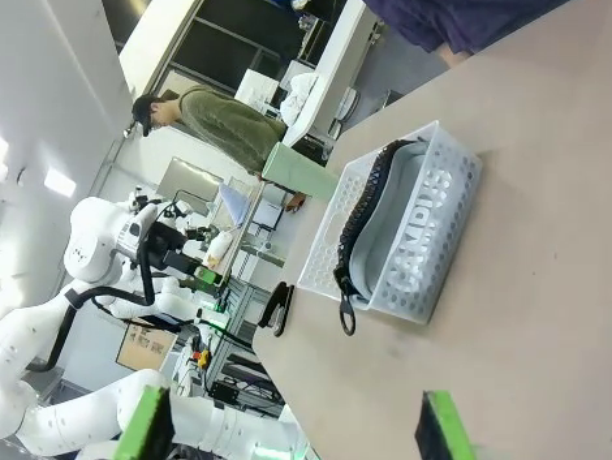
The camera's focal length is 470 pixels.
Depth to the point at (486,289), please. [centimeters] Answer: About 40.4 centimeters
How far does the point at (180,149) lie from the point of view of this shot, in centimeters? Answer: About 499.1 centimeters
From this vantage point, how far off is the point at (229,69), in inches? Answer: About 219.3 inches
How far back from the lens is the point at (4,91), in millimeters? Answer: About 2320 millimeters
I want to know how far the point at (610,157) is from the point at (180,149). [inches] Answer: About 197.4 inches
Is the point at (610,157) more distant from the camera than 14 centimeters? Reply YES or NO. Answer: YES
